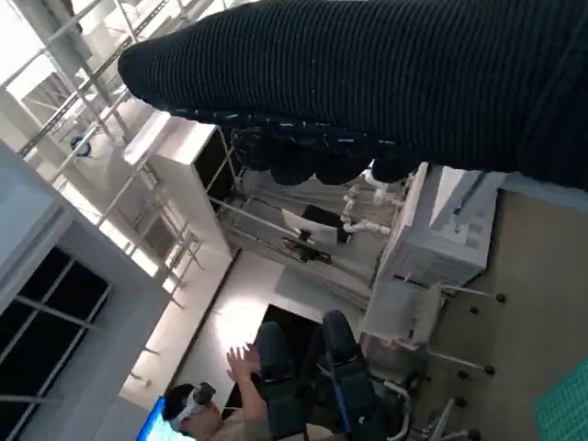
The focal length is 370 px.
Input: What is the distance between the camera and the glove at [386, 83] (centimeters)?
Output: That's 7 cm.
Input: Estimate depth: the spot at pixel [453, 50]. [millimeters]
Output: The camera is 66 mm from the spot at pixel [453, 50].
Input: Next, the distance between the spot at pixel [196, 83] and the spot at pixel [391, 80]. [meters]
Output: About 0.04 m.
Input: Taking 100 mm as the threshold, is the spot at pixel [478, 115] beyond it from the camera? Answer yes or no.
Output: no
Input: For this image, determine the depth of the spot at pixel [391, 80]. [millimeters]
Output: Depth: 71 mm.
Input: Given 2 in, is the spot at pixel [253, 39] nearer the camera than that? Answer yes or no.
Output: no
